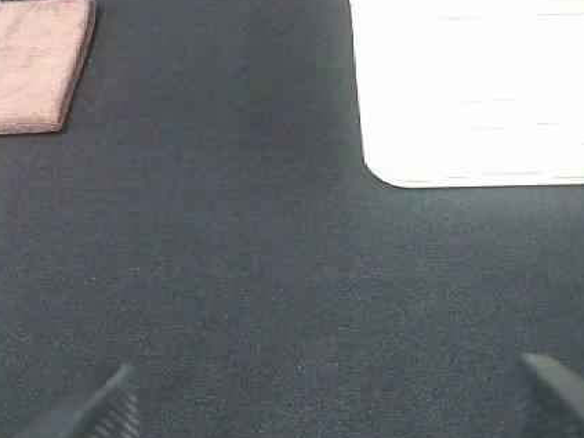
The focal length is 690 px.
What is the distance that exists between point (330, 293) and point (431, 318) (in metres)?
0.063

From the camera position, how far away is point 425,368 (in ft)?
1.283

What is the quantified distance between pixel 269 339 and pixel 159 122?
0.211 meters

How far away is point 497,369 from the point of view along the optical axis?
390mm

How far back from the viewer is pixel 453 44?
14.53 inches

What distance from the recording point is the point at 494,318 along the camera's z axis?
0.412 metres

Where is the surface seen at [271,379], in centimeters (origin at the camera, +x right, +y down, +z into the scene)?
(-1.2, 9.1, 38.9)

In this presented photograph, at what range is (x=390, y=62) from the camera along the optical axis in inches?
15.21

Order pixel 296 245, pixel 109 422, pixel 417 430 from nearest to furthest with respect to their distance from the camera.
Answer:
pixel 109 422, pixel 417 430, pixel 296 245

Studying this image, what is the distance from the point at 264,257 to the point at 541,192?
199 mm

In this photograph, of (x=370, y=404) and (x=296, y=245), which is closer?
(x=370, y=404)

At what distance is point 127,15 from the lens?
24.47 inches

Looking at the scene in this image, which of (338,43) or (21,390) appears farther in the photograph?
(338,43)

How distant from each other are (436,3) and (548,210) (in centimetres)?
18.7

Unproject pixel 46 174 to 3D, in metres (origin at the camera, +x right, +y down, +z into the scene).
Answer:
(-0.173, -0.031, 0.497)

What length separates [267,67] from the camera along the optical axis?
22.56 inches

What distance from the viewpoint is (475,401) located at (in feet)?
1.238

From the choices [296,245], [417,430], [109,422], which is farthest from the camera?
[296,245]

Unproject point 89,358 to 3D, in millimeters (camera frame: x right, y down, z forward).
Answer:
(-116, 80, 401)

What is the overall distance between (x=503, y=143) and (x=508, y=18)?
0.328 ft

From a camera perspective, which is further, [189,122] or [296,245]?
[189,122]

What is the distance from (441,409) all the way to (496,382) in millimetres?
37

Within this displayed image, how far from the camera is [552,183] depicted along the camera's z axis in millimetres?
470
